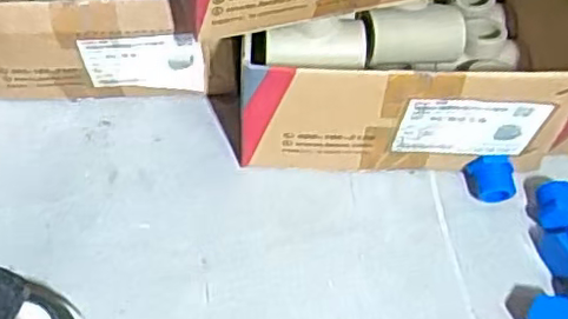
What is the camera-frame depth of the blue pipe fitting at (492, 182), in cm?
51.4
